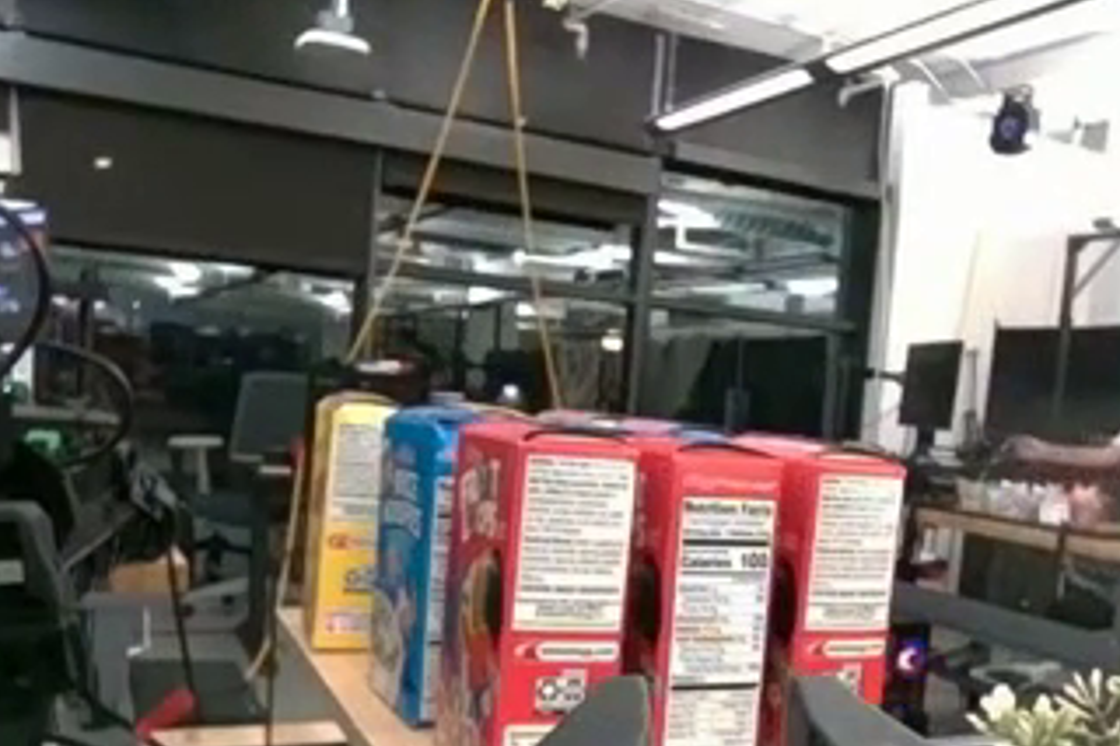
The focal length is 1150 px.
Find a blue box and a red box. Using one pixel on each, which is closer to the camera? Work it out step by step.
Blue box: at (418, 429), depth ~ 45.4 cm
Red box: at (544, 481), depth ~ 34.6 cm
Comparison: 34.6 < 45.4
Answer: red box
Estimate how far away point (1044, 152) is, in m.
4.908
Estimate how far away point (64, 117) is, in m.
4.161
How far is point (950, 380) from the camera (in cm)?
456.6
